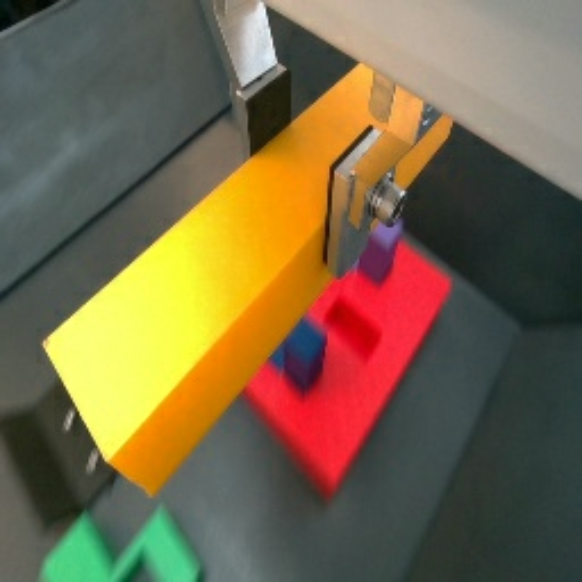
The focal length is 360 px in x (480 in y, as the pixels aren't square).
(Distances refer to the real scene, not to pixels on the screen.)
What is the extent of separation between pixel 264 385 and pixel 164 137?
389 mm

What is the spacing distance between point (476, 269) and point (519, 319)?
0.071 meters

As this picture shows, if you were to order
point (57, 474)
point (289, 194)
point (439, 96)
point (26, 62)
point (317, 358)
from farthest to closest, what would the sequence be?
1. point (26, 62)
2. point (57, 474)
3. point (317, 358)
4. point (289, 194)
5. point (439, 96)

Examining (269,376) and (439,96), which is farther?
(269,376)

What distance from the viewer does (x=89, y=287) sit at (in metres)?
0.489

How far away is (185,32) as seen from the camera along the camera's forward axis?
60.2cm

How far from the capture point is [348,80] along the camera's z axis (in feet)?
0.585

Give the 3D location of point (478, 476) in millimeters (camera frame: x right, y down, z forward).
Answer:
(199, 143, 360)

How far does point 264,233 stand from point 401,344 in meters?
0.296

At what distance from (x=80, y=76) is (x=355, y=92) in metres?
0.514

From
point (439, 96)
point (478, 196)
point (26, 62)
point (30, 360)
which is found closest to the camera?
point (439, 96)

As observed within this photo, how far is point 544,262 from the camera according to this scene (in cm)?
39.6

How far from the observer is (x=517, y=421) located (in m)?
0.373

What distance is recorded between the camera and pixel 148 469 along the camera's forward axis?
11.3cm

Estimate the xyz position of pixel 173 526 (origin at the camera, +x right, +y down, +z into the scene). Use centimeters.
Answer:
(-11.5, 18.3, 36.5)

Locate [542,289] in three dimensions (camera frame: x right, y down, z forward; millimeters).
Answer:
(302, -1, 412)

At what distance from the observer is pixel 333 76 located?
49.2 cm

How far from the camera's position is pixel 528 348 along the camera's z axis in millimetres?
424

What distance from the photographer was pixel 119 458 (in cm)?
9.7

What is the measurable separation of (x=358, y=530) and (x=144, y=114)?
1.785ft

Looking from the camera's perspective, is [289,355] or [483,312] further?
[483,312]

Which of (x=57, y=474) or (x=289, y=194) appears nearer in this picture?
(x=289, y=194)

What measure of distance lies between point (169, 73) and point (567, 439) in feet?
2.130
